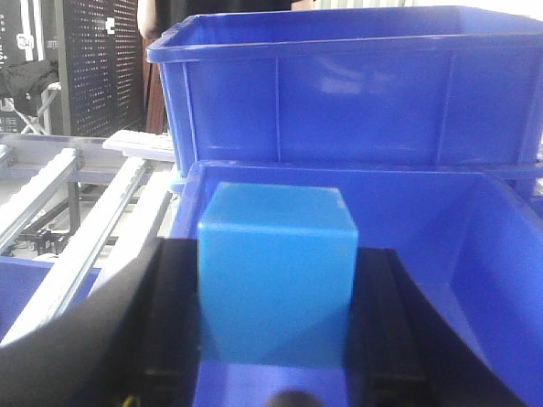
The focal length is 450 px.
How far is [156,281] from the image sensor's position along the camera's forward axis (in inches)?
4.03

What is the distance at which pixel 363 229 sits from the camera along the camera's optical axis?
54.7 centimetres

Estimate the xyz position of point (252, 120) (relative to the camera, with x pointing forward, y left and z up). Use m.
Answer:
(0.511, 0.022, 0.095)

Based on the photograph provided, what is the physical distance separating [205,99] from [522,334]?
39.1 centimetres

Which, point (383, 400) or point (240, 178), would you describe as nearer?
point (383, 400)

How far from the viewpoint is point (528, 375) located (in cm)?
41.6

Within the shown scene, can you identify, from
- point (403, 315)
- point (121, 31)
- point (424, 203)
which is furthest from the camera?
point (121, 31)

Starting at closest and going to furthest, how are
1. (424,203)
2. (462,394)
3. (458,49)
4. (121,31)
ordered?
(462,394)
(458,49)
(424,203)
(121,31)

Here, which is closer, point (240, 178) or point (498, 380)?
point (498, 380)

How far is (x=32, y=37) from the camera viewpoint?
2486 mm

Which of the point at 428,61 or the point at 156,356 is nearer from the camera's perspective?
the point at 156,356

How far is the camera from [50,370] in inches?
2.63

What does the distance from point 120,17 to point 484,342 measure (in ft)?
7.498

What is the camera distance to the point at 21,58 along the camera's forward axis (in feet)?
8.200

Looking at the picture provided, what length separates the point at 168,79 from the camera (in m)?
0.485

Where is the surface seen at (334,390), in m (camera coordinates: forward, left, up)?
(0.453, -0.061, -0.182)

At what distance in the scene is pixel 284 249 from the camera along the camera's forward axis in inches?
4.09

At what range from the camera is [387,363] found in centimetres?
8.0

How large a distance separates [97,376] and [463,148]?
0.538 m

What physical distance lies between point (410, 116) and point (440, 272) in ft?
0.658

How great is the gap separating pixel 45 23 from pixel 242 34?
2216 millimetres

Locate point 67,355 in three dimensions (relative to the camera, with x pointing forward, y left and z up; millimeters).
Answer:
(72, 32, -24)

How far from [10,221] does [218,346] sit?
71.4 cm
